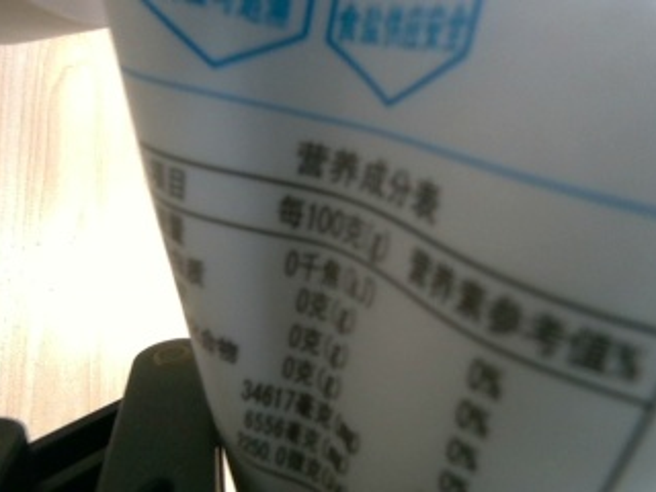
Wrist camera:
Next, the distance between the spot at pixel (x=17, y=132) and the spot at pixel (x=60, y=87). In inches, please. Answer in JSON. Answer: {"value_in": 1.4}
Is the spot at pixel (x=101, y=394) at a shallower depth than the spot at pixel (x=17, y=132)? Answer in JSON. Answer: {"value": false}
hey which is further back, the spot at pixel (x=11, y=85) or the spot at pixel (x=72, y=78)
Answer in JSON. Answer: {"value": "spot at pixel (x=72, y=78)"}
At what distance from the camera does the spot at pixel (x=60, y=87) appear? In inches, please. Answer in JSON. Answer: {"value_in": 7.5}
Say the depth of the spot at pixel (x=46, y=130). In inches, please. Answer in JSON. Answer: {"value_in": 7.1}
